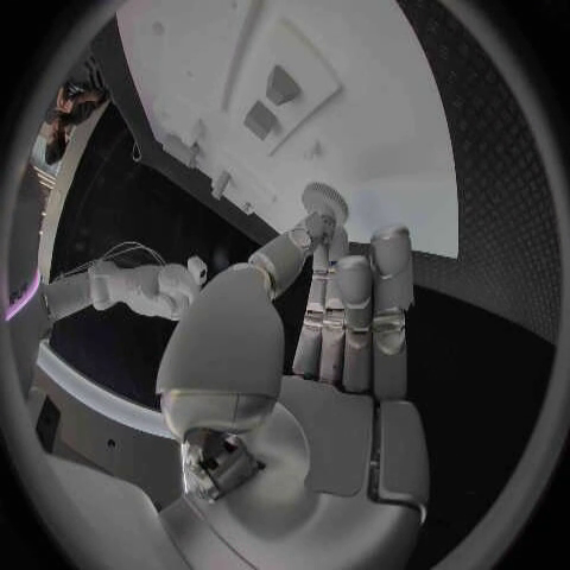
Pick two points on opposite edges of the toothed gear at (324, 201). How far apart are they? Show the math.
Real span ≈ 5.6 cm
Edges: (303, 192), (347, 211)
Span in the image = √((347 - 303)² + (211 - 192)²) = 48 px
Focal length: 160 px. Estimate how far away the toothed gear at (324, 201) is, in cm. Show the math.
Depth = focal length × real span / span in the image = 160 × 5.6 / 48 = 18.7 cm
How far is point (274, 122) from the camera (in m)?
0.106
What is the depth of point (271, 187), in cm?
22.8
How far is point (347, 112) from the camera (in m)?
0.081
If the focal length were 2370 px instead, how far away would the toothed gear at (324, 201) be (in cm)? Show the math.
Depth = focal length × real span / span in the image = 2370 × 5.6 / 48 = 276.5 cm
